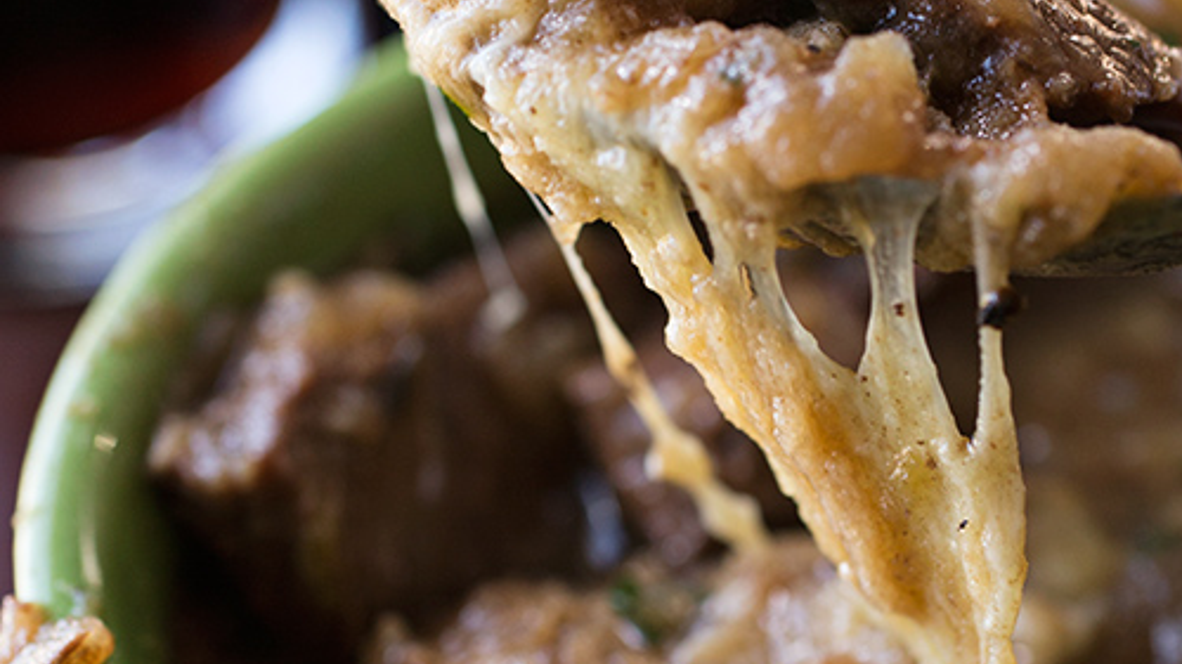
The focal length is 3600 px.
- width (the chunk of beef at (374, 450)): 36 millimetres
